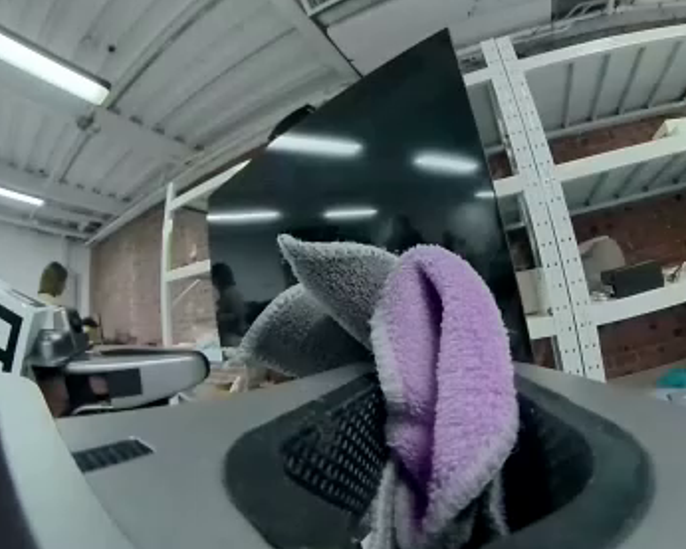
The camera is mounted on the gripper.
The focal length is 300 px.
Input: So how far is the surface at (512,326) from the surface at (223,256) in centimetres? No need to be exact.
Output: 117 cm
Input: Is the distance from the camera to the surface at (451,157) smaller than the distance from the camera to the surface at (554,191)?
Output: yes
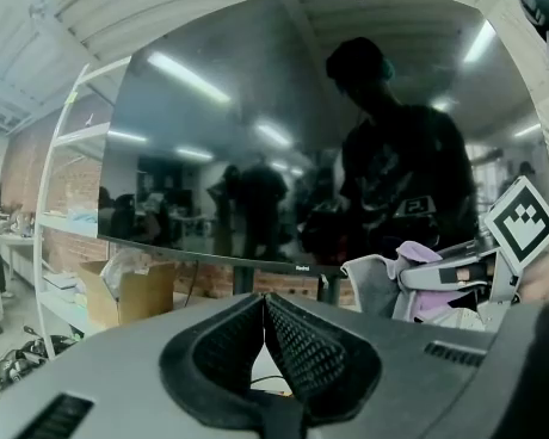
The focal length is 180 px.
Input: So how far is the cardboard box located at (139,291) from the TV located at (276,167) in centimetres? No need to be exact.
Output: 73 cm
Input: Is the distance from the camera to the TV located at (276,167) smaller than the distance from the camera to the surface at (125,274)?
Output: yes
